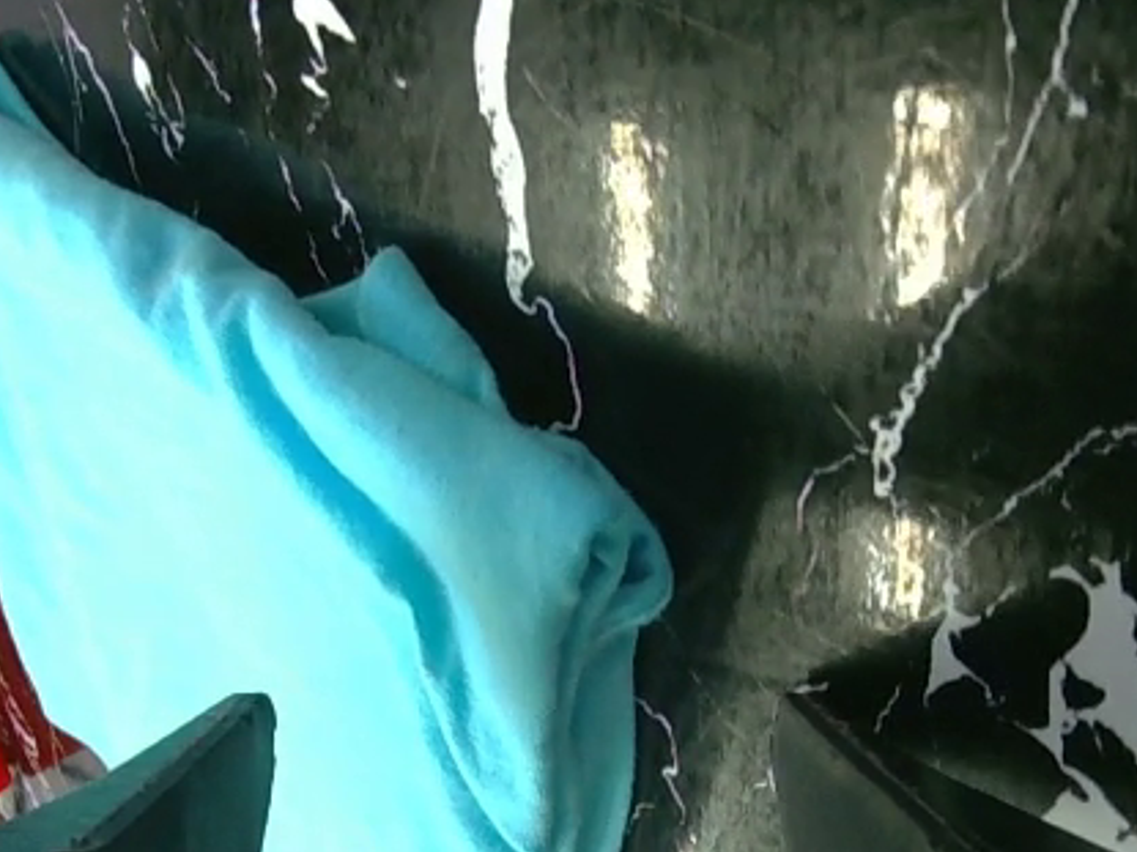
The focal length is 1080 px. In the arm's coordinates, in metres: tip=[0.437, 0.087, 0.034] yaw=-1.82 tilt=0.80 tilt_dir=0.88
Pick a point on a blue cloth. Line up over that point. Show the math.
Blue cloth: pixel (245, 486)
Going straight down, the gripper lands at: (521, 712)
Error right in the picture ≈ -0.065 m
Error up in the picture ≈ 0.012 m
Picture right, in the arm's axes = (cos(yaw), sin(yaw)) = (cos(-1.82), sin(-1.82)) = (-0.247, -0.969)
Picture up, in the arm's axes = (-sin(yaw), cos(yaw)) = (0.969, -0.247)
Move = error right × picture right + error up × picture up = -0.065 × (-0.247, -0.969) + 0.012 × (0.969, -0.247) = (0.028, 0.060) m
New position = tip + move = (0.437, 0.087) + (0.028, 0.060) = (0.465, 0.147) m
Length of the move = √(0.028² + 0.060²) = 0.066 m
Already lined up (within 0.02 m)? 0.066 ≥ 0.02, so no
